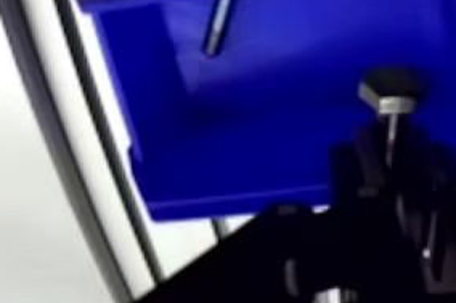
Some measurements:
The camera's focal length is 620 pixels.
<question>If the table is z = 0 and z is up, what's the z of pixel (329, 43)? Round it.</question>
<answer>0 inches.</answer>
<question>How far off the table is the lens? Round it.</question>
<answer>11 inches.</answer>
